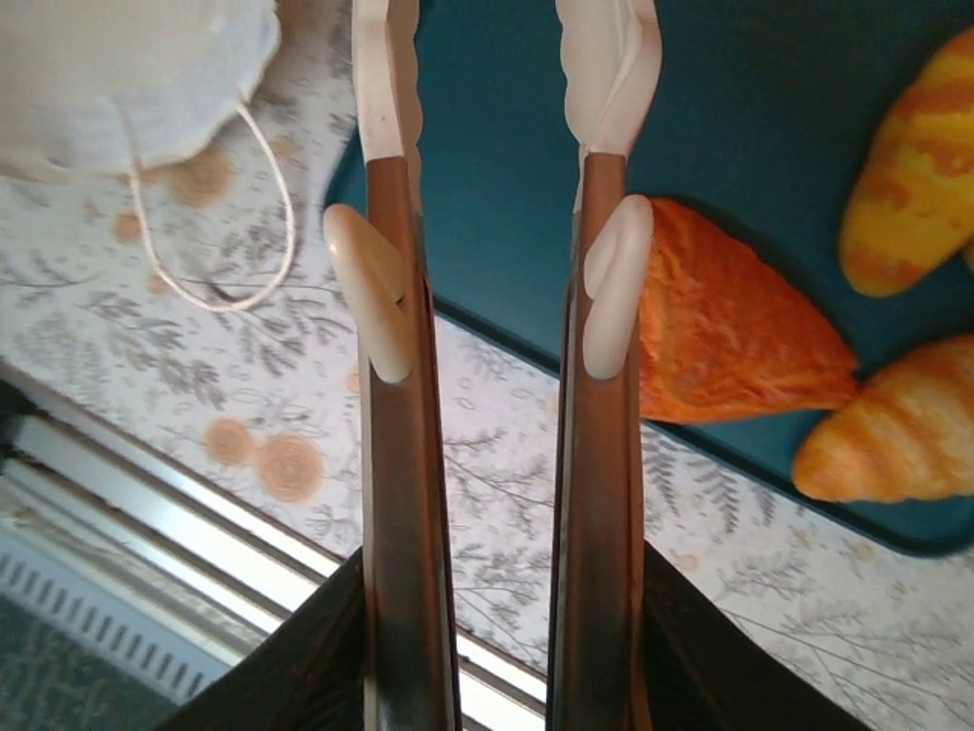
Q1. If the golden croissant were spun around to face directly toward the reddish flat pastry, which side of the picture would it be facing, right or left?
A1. Left

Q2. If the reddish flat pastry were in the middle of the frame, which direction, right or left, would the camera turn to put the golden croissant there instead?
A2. Right

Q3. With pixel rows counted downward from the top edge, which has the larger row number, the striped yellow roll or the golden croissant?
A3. The golden croissant

